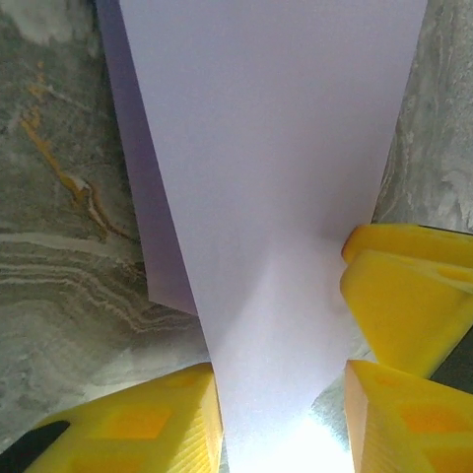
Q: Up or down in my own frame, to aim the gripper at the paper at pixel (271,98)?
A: up
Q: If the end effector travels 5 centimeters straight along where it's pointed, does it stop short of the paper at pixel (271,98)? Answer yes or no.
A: no
